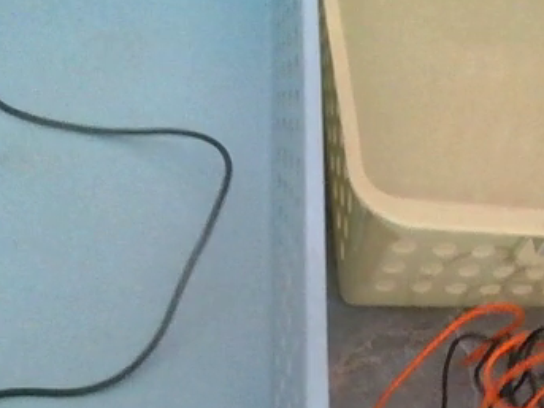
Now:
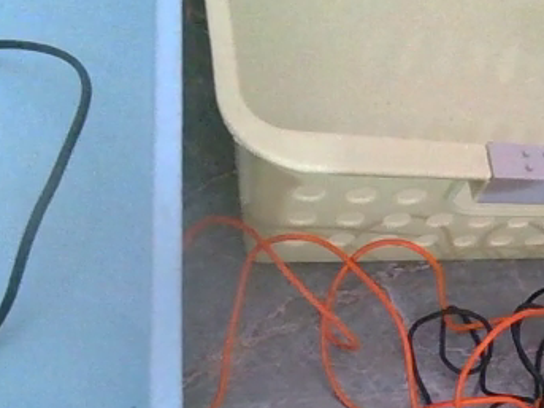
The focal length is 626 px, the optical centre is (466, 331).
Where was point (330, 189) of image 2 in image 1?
[420, 244]
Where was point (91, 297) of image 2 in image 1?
[220, 329]
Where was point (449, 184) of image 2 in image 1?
[516, 241]
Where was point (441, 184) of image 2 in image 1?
[510, 241]
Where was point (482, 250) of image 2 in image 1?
[536, 298]
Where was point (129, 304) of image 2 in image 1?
[249, 335]
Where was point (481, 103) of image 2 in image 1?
[532, 177]
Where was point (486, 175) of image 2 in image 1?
out of view
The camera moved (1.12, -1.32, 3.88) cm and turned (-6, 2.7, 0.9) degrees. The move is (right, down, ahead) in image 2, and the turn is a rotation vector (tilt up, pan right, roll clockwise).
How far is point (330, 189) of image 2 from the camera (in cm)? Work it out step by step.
Match in image 1: (420, 244)
Lens distortion: small
With the camera's turn undone = (420, 244) rotated by (6, -2.7, -0.9) degrees = (387, 176)
Disparity in x = 387 - 330 = 57 px
Pixels from centre = 387 - 466 = -79 px
Depth = (focal length * move right - pixels from centre * move ahead) / disparity = (626 * 1.12 - (-79) * 3.88) / 57 = (701.12 - (-306.52)) / 57 = 1007.64 / 57 = 17.7 cm
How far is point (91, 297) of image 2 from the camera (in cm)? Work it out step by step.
Match in image 1: (220, 329)
Lens distortion: small
With the camera's turn undone = (220, 329) rotated by (6, -2.7, -0.9) degrees = (183, 267)
Disparity in x = 183 - 91 = 92 px
Pixels from centre = 183 - 466 = -283 px
Depth = (focal length * move right - pixels from centre * move ahead) / disparity = (626 * 1.12 - (-283) * 3.88) / 92 = (701.12 - (-1098.04)) / 92 = 1799.16 / 92 = 19.6 cm
